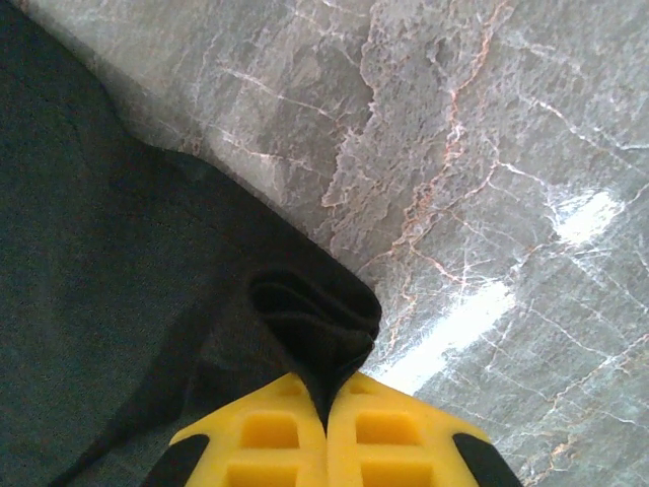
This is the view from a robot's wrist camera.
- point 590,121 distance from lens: 9 centimeters.
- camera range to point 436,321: 11 centimeters.
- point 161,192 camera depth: 10 centimeters.
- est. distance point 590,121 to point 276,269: 8 centimeters.
